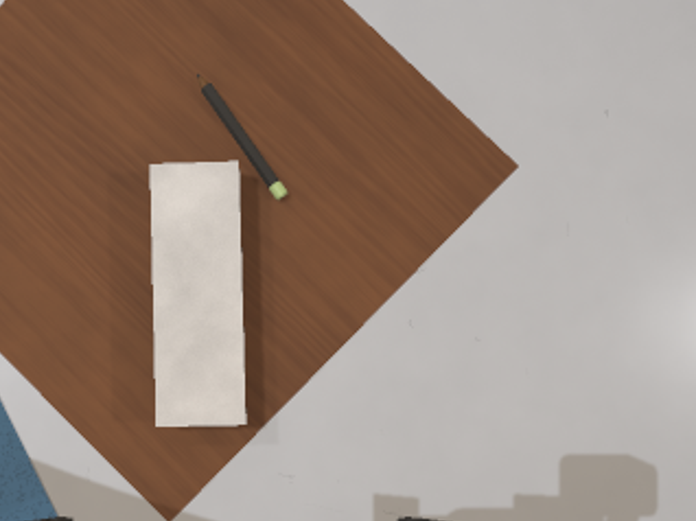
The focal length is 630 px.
[request] From this vantage point, how far off is pixel x=27, y=165 (centimeters)? Just the number.
[reply] 43.3
[request] What's the range from the camera to the block @ x=198, y=294 (centimeters)? Just the number.
[reply] 41.2
[request] Distance of pixel x=388, y=180 from the lens (centimeters)? Just the number.
[reply] 47.5
[request] What's the depth of pixel x=20, y=130 in this frame (centimeters)? Just the number.
[reply] 43.5
[request] the depth at the pencil @ x=241, y=139 (centimeters)? Just the number.
[reply] 45.1
[request] Measure the straight-line distance from the block @ x=198, y=294 to the pencil @ x=241, y=139. In centimeters, please. Just the number.
[reply] 11.8
